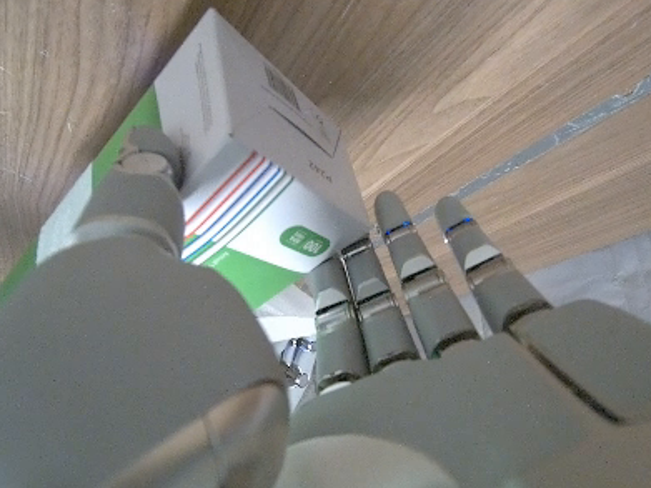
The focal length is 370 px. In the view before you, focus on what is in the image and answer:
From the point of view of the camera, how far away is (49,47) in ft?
0.715

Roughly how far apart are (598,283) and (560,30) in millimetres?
369

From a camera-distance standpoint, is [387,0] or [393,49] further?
[393,49]

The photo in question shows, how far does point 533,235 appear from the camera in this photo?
1.414ft

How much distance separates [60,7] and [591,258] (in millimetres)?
574

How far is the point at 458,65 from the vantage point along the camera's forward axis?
23.1cm

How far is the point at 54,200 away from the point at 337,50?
11.00 inches

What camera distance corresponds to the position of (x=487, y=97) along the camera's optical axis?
0.252 meters

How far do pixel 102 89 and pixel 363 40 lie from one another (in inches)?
6.34

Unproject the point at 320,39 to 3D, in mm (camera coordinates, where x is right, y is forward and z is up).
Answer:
(-2, 215, 104)

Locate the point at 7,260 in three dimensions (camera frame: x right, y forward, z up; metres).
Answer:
(-0.357, 0.438, -0.019)

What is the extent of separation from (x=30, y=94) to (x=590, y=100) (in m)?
0.365

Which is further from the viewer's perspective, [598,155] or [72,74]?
[598,155]

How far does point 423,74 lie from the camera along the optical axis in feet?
0.774

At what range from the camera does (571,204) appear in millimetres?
371

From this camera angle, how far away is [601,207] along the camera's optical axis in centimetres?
37.8

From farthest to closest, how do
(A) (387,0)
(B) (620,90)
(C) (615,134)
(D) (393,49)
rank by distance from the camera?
1. (C) (615,134)
2. (B) (620,90)
3. (D) (393,49)
4. (A) (387,0)

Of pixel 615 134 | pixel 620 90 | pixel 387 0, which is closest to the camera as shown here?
pixel 387 0

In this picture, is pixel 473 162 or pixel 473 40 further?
pixel 473 162

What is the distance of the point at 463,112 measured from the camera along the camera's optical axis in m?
0.263

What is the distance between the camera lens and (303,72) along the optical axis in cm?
23.4

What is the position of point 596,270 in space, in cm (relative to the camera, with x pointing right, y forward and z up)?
(35.7, 46.7, -3.3)

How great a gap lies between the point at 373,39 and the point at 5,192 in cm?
32.2
